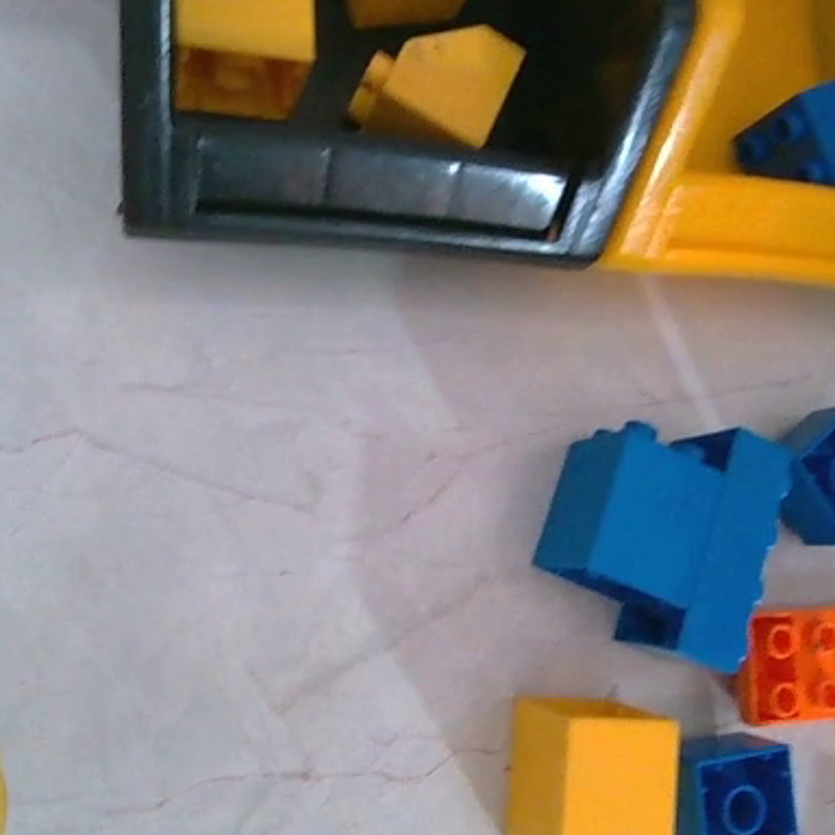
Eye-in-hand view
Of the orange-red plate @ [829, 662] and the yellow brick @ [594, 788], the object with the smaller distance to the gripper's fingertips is the yellow brick.
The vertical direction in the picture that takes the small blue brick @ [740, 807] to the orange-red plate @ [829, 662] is up.
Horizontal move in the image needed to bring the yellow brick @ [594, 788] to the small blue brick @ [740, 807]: right.
